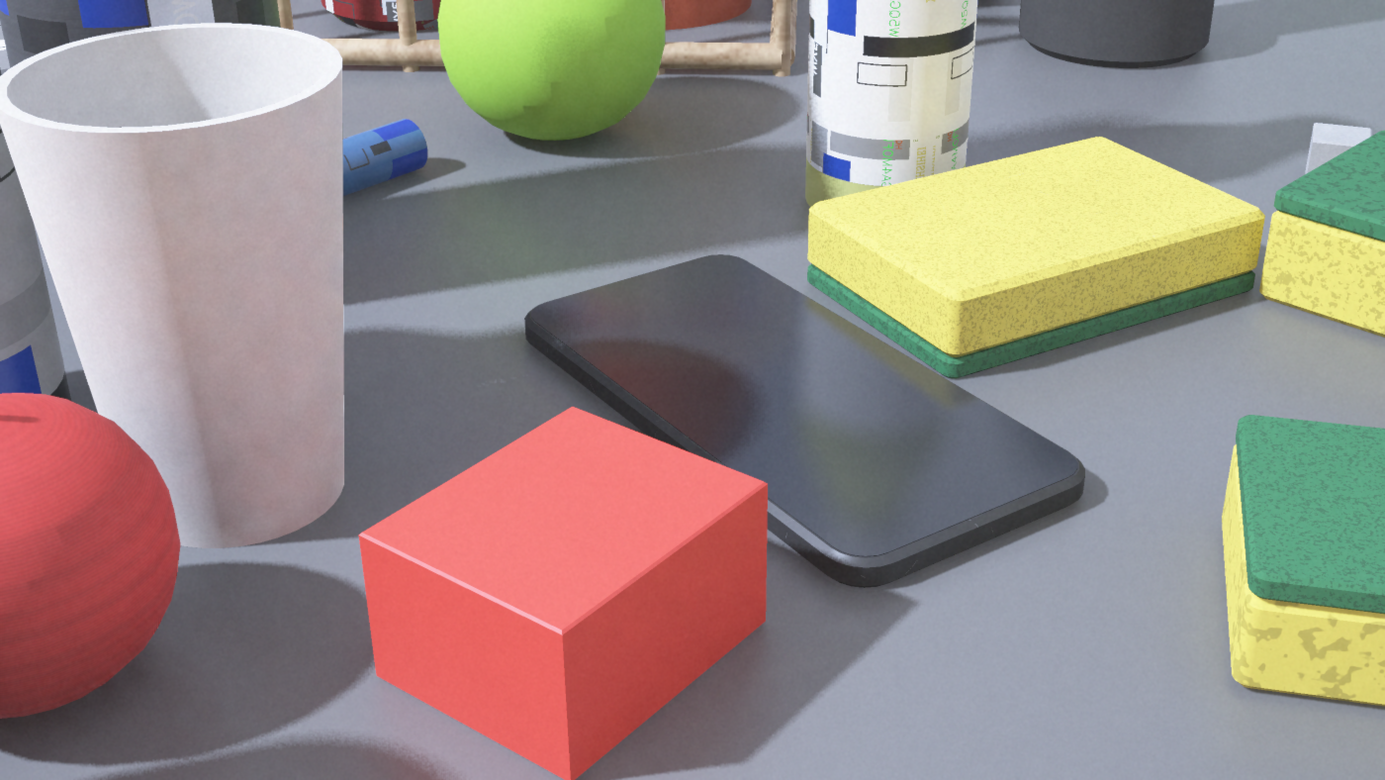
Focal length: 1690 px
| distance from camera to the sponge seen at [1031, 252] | 47.1 cm |
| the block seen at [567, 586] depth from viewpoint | 31.7 cm |
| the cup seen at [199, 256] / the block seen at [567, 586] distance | 10.7 cm |
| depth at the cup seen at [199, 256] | 35.0 cm |
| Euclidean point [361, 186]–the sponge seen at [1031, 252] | 23.5 cm |
